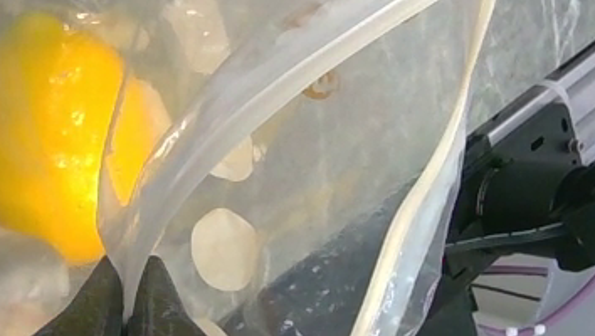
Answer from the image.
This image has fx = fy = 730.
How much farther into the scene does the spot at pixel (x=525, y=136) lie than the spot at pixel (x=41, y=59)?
35.2 centimetres.

